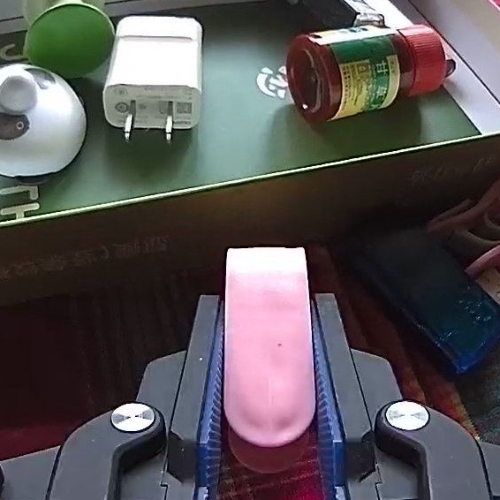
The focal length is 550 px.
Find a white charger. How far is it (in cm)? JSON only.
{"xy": [158, 83], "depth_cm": 17.2}
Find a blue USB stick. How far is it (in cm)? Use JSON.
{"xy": [424, 299], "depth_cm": 14.0}
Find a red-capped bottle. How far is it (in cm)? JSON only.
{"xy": [366, 74], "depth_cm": 18.0}
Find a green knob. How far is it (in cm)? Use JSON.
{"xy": [69, 20], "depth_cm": 17.8}
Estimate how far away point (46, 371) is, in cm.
12.7
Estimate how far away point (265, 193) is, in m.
0.134
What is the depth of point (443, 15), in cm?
24.7
